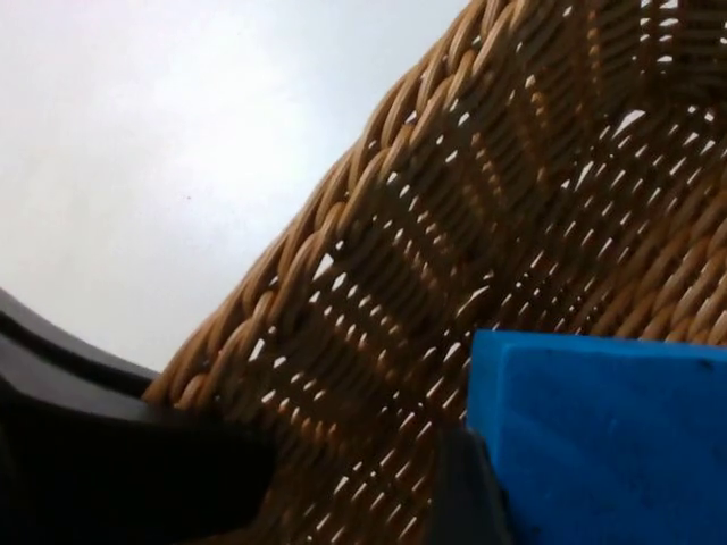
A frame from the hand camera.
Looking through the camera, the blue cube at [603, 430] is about 0.111 metres away.
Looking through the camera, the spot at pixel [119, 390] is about 0.138 metres away.
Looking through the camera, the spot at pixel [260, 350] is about 0.158 metres away.
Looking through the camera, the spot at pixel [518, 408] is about 0.113 metres away.
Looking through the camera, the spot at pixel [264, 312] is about 0.154 metres away.
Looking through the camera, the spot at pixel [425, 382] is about 0.207 metres away.
